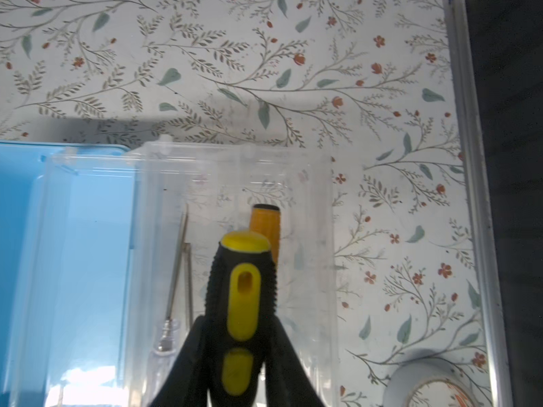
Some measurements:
Please determine how far apart the surface at (101, 179) and the surface at (489, 270) are. Measure in mm. Roughly is fine. Return JSON.
Answer:
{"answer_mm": 491}
What's the depth of the surface at (489, 270) in this frame? Measure in mm. Roughly is fine. Return JSON.
Answer:
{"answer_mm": 335}
Give me the depth of the surface at (198, 73). Measure in mm. Roughly is fine. Return JSON.
Answer:
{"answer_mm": 283}
